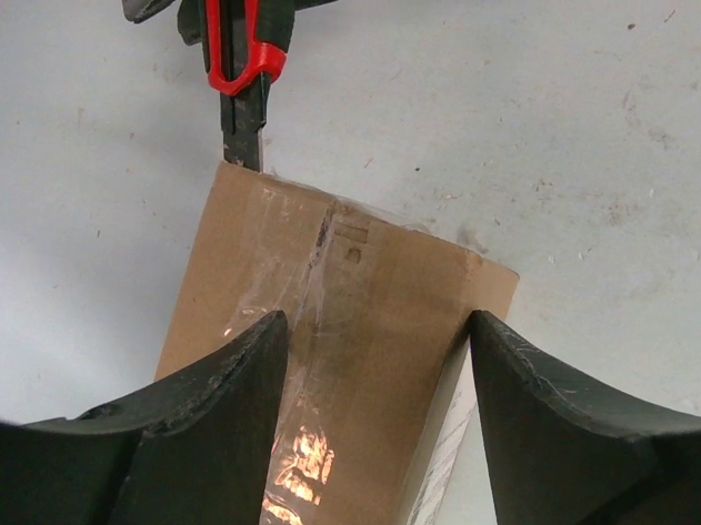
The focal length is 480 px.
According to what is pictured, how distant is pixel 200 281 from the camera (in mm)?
174

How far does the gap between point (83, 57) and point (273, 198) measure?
0.370m

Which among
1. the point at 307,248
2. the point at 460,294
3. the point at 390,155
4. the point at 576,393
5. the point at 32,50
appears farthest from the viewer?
the point at 32,50

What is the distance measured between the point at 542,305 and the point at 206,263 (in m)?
0.156

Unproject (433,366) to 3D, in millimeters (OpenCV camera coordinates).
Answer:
(24, 30, 136)

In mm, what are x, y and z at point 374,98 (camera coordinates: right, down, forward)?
(15, -97, 283)

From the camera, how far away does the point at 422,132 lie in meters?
0.266

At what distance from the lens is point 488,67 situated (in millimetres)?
250

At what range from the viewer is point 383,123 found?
0.278 meters

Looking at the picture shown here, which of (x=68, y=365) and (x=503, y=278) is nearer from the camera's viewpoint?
(x=503, y=278)

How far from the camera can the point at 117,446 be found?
5.5cm

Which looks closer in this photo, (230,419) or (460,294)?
(230,419)

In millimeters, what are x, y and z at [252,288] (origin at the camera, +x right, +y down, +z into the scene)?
(-33, 9, 164)

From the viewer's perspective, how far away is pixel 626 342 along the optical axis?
0.207 metres

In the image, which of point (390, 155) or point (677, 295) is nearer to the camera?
point (677, 295)

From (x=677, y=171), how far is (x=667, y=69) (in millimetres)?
49

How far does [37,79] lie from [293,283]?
443mm

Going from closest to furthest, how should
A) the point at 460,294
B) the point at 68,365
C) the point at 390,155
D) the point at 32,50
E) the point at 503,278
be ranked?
1. the point at 460,294
2. the point at 503,278
3. the point at 390,155
4. the point at 68,365
5. the point at 32,50

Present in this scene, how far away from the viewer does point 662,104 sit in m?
0.208

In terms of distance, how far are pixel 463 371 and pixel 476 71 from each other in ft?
0.561

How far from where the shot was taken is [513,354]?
0.336 ft

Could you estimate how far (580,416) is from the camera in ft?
0.220

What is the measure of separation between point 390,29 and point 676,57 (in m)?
0.153
